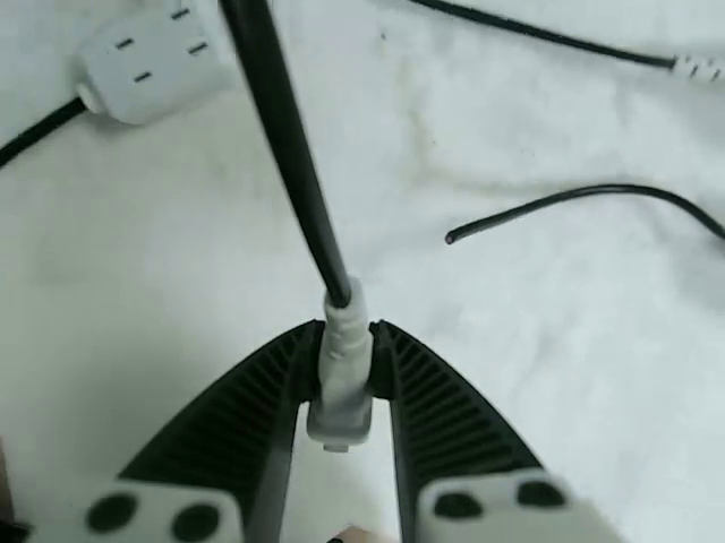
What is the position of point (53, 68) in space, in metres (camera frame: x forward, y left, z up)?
(0.200, 0.117, 0.076)

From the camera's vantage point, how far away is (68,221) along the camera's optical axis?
20.7cm

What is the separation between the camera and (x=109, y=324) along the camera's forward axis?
211 mm

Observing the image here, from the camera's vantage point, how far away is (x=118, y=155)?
0.665 ft

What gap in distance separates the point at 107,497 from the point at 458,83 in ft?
0.571

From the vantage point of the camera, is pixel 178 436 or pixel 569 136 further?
pixel 569 136

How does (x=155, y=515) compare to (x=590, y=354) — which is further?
(x=590, y=354)

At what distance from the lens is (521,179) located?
0.648 feet

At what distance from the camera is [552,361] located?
206mm

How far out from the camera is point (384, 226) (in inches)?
7.96

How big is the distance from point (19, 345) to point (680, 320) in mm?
266

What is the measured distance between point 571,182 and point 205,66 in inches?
5.70

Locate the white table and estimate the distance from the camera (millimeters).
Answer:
[171, 260], 207 millimeters

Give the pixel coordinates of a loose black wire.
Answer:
[565, 197]

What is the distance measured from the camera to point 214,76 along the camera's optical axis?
19.4cm

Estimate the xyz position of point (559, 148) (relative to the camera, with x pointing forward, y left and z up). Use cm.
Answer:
(19.5, -7.7, 4.4)

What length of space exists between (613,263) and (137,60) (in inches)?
7.64

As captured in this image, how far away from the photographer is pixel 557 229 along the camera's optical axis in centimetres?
19.9
